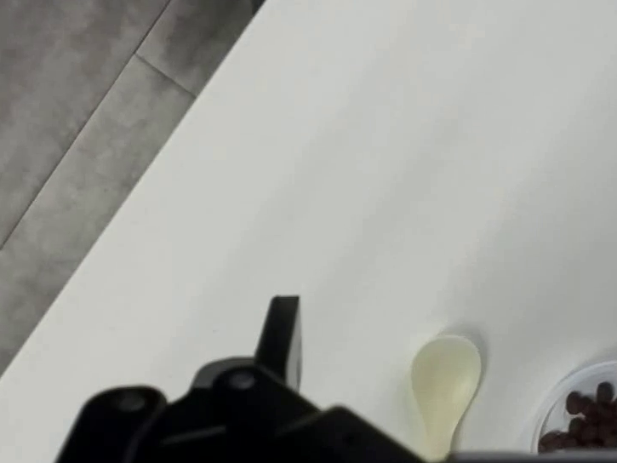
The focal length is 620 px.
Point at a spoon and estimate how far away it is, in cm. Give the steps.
Location: (445, 369)
Opposite edges: (414, 397), (472, 397)
Span in pixels = 472 − 414 = 58 px
Real span ≈ 3.0 cm
Distance = focal length × real span / span in pixels = 620 × 3.0 / 58 = 32.1 cm
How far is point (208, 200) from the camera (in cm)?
28.6
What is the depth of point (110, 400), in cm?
10.6
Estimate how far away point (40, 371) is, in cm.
28.9
